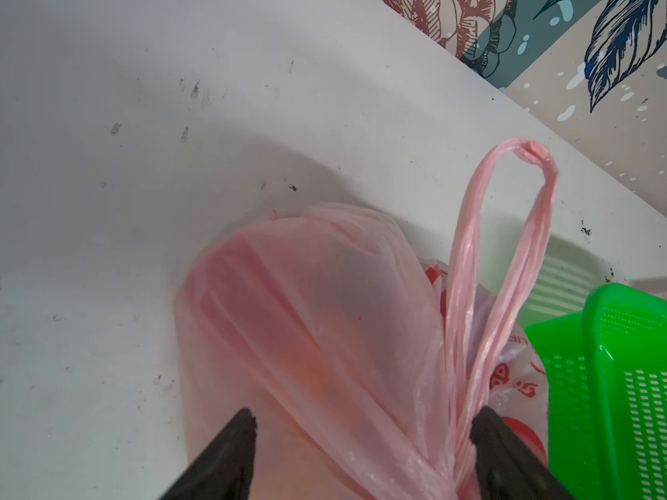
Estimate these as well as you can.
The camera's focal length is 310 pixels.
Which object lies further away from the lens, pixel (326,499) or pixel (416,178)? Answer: pixel (416,178)
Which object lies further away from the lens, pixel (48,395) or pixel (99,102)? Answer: pixel (99,102)
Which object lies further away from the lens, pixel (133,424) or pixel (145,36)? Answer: pixel (145,36)
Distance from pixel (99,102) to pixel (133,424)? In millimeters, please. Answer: 192 mm
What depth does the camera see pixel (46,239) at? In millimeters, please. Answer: 195 mm
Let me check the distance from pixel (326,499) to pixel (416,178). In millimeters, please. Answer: 271 mm
